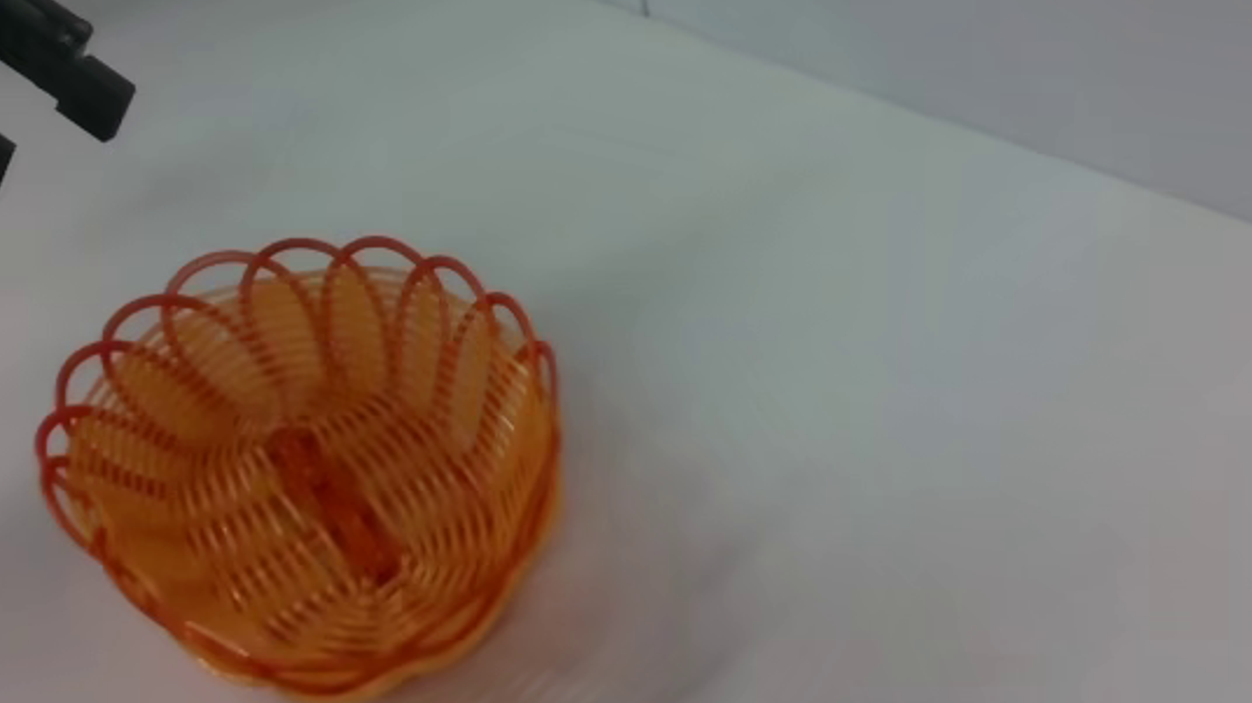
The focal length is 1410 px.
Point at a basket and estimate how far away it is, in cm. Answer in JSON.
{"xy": [309, 470], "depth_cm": 42.0}
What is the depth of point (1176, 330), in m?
0.42
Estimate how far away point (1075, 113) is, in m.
0.49
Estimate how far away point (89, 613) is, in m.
0.41
